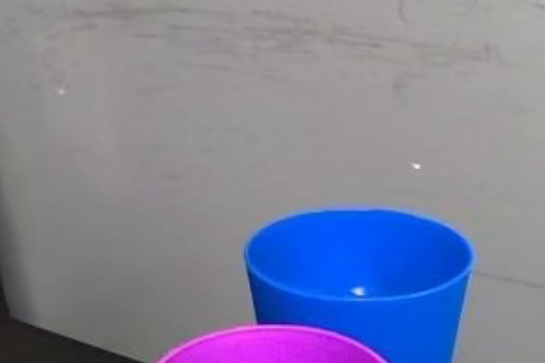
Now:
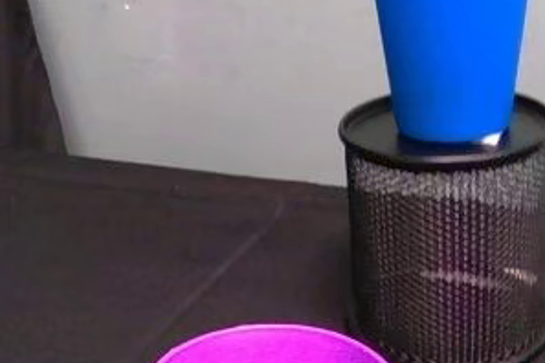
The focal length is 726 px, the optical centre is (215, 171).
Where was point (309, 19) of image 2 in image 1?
[251, 131]
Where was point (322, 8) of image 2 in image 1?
[265, 122]
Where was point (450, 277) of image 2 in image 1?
out of view
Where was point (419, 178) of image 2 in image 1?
out of view
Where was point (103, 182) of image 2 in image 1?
out of view
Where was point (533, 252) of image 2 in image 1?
out of view
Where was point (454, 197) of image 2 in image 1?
out of view
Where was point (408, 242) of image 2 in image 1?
out of view
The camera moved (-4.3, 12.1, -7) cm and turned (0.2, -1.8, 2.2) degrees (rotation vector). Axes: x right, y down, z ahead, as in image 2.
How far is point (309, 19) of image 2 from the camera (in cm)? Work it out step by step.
In image 1: (251, 131)
Lens distortion: small
With the camera's turn undone = (251, 131) rotated by (-0.2, 1.8, -2.2) degrees = (272, 132)
Parallax in y = 132 - 19 = 113 px
Pixels from centre = 132 - 171 = -39 px
Depth = (focal length × move down - pixels from centre × move ahead) / parallax = (726 × 12.1 - (-39) × (-7)) / 113 = (8784.6 - 273) / 113 = 8511.6 / 113 = 75.3 cm
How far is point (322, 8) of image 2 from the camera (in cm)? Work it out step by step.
In image 1: (265, 122)
Lens distortion: small
With the camera's turn undone = (265, 122) rotated by (-0.2, 1.8, -2.2) degrees = (286, 122)
Parallax in y = 122 - 8 = 114 px
Pixels from centre = 122 - 171 = -49 px
Depth = (focal length × move down - pixels from centre × move ahead) / parallax = (726 × 12.1 - (-49) × (-7)) / 114 = (8784.6 - 343) / 114 = 8441.6 / 114 = 74.0 cm
